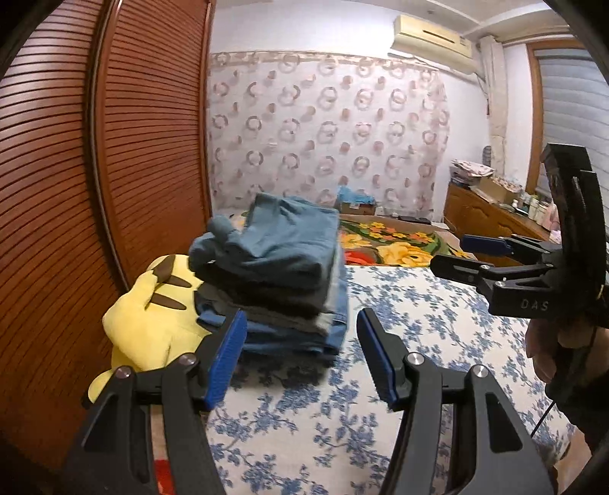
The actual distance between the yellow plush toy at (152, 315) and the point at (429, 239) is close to 1.40m.
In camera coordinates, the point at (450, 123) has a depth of 1.68m.
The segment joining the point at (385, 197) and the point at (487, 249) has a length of 2.05m.
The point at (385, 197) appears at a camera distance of 2.07m.
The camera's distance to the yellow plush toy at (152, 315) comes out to 0.41m.
